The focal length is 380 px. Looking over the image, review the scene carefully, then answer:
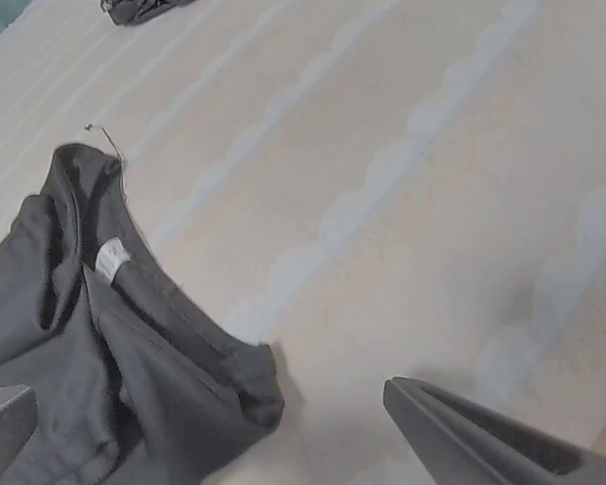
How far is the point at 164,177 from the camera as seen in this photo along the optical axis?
0.209 metres

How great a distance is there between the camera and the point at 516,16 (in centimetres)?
16.7

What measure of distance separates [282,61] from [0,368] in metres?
0.247

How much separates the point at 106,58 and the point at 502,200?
1.208 feet

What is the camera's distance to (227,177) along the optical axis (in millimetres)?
190

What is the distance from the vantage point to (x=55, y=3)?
2.069ft

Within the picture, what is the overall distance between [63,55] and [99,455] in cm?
47.9

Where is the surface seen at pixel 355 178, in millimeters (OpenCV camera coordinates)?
(22, -26, 161)

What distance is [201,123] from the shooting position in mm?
218

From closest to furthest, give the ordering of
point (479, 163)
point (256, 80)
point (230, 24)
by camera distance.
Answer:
point (479, 163) < point (256, 80) < point (230, 24)

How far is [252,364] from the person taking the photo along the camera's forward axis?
0.444 ft

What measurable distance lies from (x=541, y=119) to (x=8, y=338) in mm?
271

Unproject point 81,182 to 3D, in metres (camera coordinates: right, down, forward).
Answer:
(-0.136, -0.036, 0.209)

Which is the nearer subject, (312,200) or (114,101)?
(312,200)

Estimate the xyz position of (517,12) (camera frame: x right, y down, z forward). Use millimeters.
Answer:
(114, -109, 168)

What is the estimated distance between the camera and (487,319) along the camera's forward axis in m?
0.121

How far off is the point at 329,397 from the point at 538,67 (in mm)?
157

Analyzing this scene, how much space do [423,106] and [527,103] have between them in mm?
44

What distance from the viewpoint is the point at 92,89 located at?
302 mm

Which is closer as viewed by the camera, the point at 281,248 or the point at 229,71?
the point at 281,248

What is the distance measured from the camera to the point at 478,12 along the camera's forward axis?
17.7 centimetres

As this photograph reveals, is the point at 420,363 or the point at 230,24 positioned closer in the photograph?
the point at 420,363

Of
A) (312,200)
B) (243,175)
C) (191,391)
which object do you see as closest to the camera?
(191,391)
